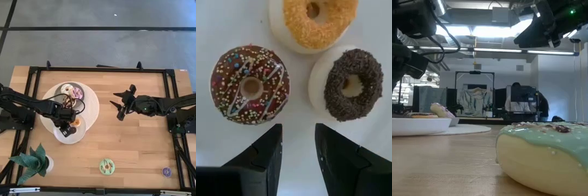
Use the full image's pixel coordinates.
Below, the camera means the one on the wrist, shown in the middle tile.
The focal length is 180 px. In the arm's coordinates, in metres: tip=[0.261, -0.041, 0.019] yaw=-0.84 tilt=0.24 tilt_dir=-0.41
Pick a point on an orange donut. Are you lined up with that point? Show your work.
Orange donut: at (319, 19)
Going straight down, the gripper lands at: (286, 120)
Gap right in the image ~ 0.011 m
Gap up in the image ~ 0.064 m
Image right, in the arm's axes = (cos(yaw), sin(yaw)) = (cos(-0.84), sin(-0.84)) = (0.667, -0.745)
Image up, in the arm's axes = (-sin(yaw), cos(yaw)) = (0.745, 0.667)
Move = gap right * image right + gap up * image up = 0.011 * (0.667, -0.745) + 0.064 * (0.745, 0.667) = (0.055, 0.034) m
New position = tip + move = (0.261, -0.041) + (0.055, 0.034) = (0.316, -0.007) m
Length of the move = sqrt(0.055**2 + 0.034**2) = 0.065 m
Lined up (within 0.02 m)? 0.065 >= 0.02, so no
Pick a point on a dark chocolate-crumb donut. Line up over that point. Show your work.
Dark chocolate-crumb donut: at (352, 84)
Going straight down, the gripper lands at: (286, 120)
Gap right in the image ~ 0.040 m
Gap up in the image ~ 0.027 m
Image right, in the arm's axes = (cos(yaw), sin(yaw)) = (cos(-0.84), sin(-0.84)) = (0.667, -0.745)
Image up, in the arm's axes = (-sin(yaw), cos(yaw)) = (0.745, 0.667)
Move = gap right * image right + gap up * image up = 0.040 * (0.667, -0.745) + 0.027 * (0.745, 0.667) = (0.047, -0.012) m
New position = tip + move = (0.261, -0.041) + (0.047, -0.012) = (0.308, -0.053) m
Length of the move = sqrt(0.047**2 + (-0.012)**2) = 0.049 m
Lined up before moving (within 0.02 m)? 0.049 >= 0.02, so no
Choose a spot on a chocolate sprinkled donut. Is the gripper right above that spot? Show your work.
Chocolate sprinkled donut: at (251, 84)
Going straight down, the gripper lands at: (286, 120)
Gap right in the image ~ -0.025 m
Gap up in the image ~ 0.030 m
Image right, in the arm's axes = (cos(yaw), sin(yaw)) = (cos(-0.84), sin(-0.84)) = (0.667, -0.745)
Image up, in the arm's axes = (-sin(yaw), cos(yaw)) = (0.745, 0.667)
Move = gap right * image right + gap up * image up = -0.025 * (0.667, -0.745) + 0.030 * (0.745, 0.667) = (0.006, 0.039) m
New position = tip + move = (0.261, -0.041) + (0.006, 0.039) = (0.267, -0.002) m
Length of the move = sqrt(0.006**2 + 0.039**2) = 0.039 m
Lined up (within 0.02 m)? 0.039 >= 0.02, so no
